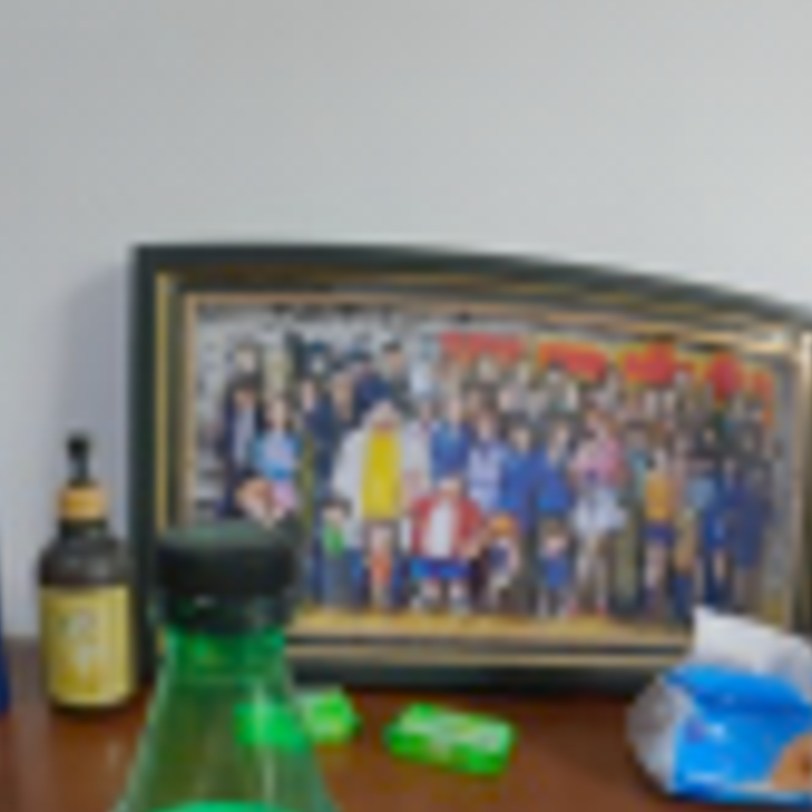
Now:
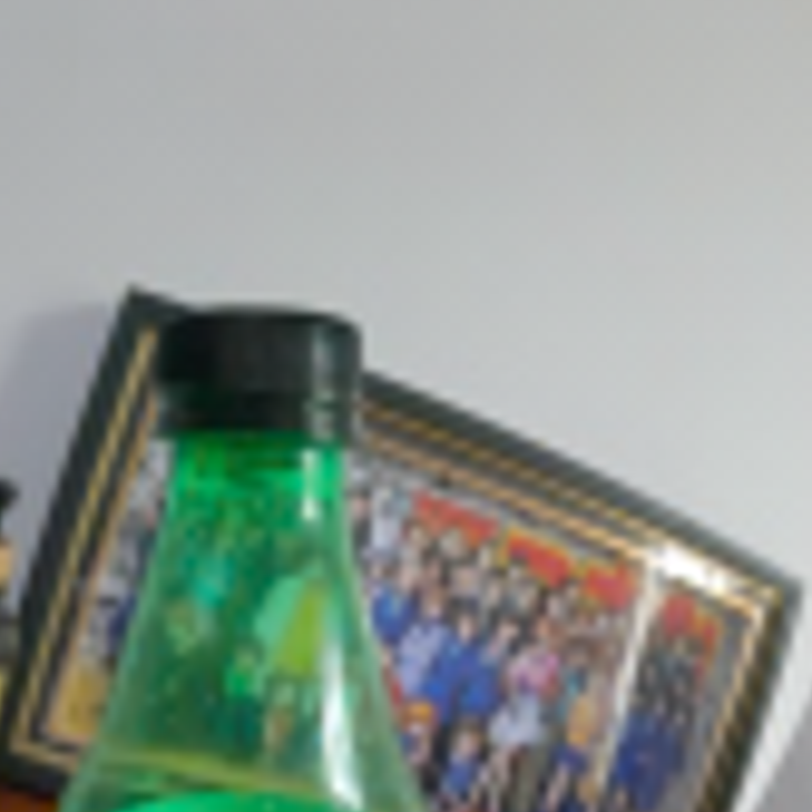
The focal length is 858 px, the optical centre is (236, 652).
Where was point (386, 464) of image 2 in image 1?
[407, 318]
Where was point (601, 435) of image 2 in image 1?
[601, 230]
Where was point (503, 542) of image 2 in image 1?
[535, 353]
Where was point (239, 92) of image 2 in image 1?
[168, 46]
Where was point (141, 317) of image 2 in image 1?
[154, 265]
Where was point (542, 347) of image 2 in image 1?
[518, 169]
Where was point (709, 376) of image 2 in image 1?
[686, 147]
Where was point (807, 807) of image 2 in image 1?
out of view
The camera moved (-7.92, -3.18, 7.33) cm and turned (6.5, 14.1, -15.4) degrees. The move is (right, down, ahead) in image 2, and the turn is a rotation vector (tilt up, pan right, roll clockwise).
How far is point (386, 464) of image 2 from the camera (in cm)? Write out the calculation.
In image 1: (407, 318)
Lens distortion: too large to triangulate
Estimated depth ≈ 60.1 cm
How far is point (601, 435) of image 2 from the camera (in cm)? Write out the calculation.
In image 1: (601, 230)
Lens distortion: too large to triangulate
Estimated depth ≈ 65.3 cm
